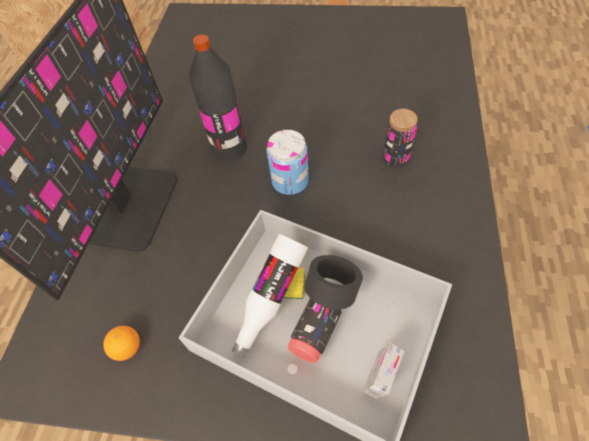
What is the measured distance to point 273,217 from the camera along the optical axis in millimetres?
911

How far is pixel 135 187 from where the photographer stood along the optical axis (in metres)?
1.059

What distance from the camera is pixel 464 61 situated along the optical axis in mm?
1250

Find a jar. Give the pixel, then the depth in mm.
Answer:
[288,162], 936 mm

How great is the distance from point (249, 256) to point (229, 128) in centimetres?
30.0

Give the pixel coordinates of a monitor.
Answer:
(78,147)

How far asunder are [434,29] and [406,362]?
3.320 ft

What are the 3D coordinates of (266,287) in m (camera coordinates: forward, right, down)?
(0.796, -0.051, 0.121)

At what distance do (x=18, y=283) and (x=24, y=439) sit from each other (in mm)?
601

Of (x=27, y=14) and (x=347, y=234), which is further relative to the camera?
(x=27, y=14)

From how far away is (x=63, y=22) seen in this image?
2.431 ft

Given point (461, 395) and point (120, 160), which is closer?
point (461, 395)

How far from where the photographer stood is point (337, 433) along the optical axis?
2.470ft

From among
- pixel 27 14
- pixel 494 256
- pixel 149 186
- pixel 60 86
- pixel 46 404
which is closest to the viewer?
pixel 60 86

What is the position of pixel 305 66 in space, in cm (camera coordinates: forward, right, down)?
(127.9, 3.1, -44.5)

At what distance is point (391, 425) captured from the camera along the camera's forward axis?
0.752m

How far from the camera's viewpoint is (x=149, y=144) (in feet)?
3.762

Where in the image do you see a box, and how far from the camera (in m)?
[383, 371], 0.730 m

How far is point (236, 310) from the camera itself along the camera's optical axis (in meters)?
0.881

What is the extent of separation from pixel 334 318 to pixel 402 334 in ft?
0.452
